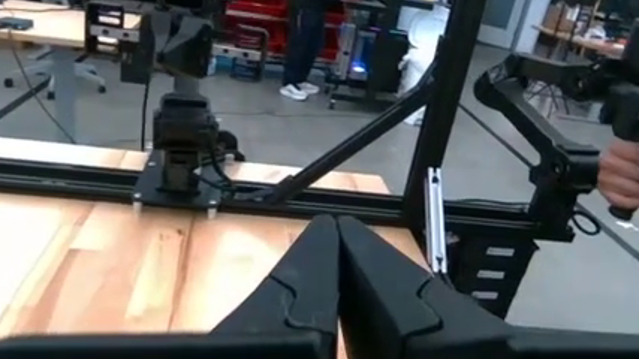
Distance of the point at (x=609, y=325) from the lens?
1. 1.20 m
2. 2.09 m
2.
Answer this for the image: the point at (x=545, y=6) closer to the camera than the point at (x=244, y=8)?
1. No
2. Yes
1.
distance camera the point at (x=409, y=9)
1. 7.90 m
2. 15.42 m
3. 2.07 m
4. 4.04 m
4.
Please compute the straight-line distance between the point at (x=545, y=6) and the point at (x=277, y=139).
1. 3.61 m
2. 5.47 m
1.
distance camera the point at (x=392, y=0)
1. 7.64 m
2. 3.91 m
2.
